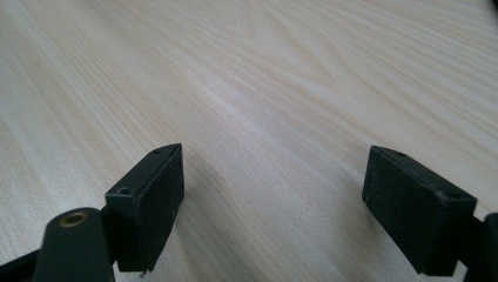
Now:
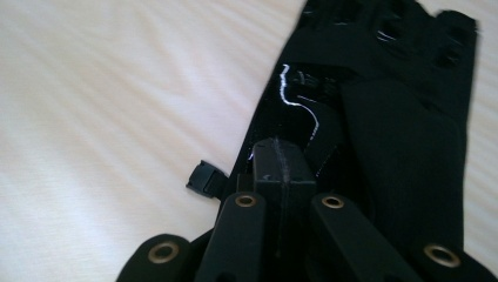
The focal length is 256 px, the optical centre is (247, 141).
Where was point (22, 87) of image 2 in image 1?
[174, 75]
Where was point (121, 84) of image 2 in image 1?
[267, 73]
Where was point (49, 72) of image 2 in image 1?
[196, 62]
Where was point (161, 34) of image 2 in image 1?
[295, 32]
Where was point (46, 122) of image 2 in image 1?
[200, 106]
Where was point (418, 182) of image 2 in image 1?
out of view
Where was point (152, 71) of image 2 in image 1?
[294, 63]
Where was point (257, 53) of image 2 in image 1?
[393, 50]
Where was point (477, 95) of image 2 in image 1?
out of view
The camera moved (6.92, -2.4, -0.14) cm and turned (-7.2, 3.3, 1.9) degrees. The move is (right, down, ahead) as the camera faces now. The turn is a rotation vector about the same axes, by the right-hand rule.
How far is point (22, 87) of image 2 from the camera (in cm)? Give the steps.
Match in image 1: (174, 75)
Lens distortion: small
Corrected for the turn = (174, 75) rotated by (7.2, -3.3, -1.9) degrees = (151, 41)
Shift in x = 151 - 22 = 129 px
Pixels from centre = 151 - 247 = -96 px
Depth = (focal length * move right - pixels from centre * move ahead) / shift = (256 * 6.92 - (-96) * (-0.14)) / 129 = (1771.52 - 13.44) / 129 = 1758.08 / 129 = 13.6 cm
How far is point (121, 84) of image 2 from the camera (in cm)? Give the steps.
Match in image 1: (267, 73)
Lens distortion: small
Corrected for the turn = (267, 73) rotated by (7.2, -3.3, -1.9) degrees = (250, 37)
Shift in x = 250 - 121 = 129 px
Pixels from centre = 250 - 247 = 3 px
Depth = (focal length * move right - pixels from centre * move ahead) / shift = (256 * 6.92 - 3 * (-0.14)) / 129 = (1771.52 - (-0.42)) / 129 = 1771.94 / 129 = 13.7 cm
